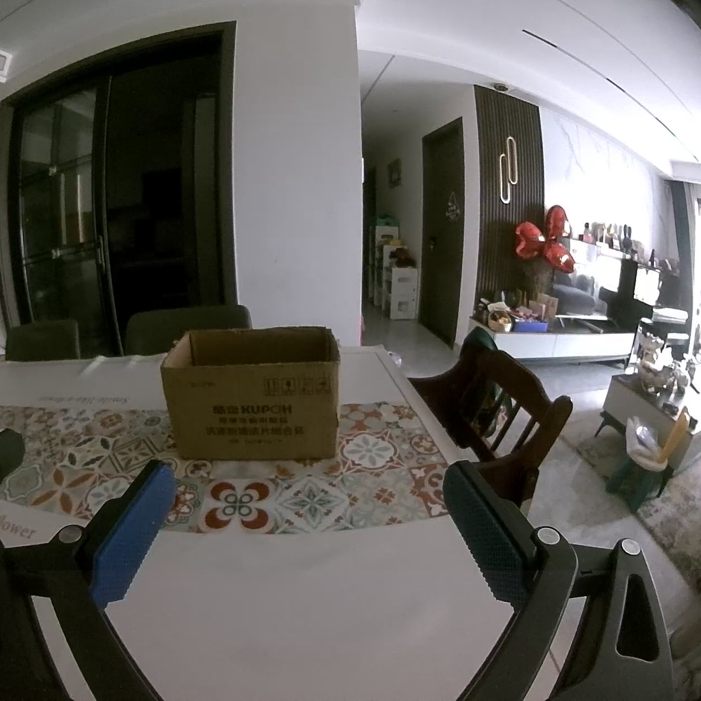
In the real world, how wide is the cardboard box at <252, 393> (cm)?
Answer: 22.7 cm
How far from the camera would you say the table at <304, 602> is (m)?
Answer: 0.266 m
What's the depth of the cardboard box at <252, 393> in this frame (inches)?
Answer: 16.6 in
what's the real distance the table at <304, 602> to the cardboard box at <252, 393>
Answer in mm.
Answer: 252 mm
